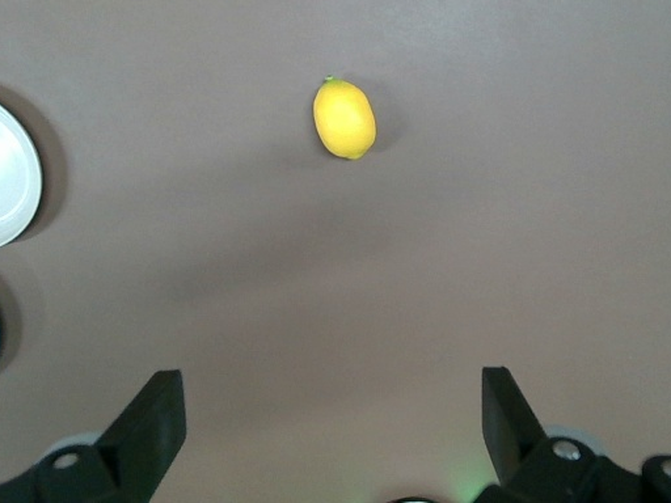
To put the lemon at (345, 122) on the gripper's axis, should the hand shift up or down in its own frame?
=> up
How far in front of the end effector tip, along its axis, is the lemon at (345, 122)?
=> 14.7 inches
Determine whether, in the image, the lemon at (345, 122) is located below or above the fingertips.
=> above
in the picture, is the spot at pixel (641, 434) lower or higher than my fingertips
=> lower
